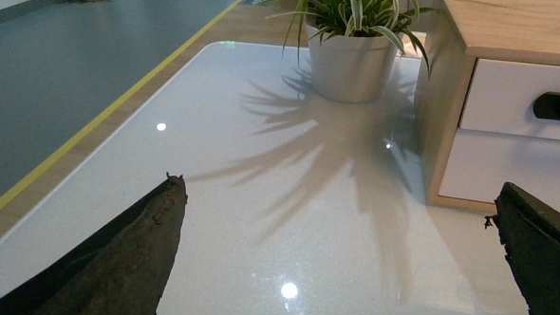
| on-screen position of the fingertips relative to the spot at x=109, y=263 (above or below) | above |
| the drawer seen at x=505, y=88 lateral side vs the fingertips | right |
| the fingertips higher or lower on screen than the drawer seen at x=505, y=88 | lower |
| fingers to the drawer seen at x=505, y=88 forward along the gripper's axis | 25.1 centimetres |
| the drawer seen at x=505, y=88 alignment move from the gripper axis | 18.8 centimetres to the right, then 9.3 centimetres down |
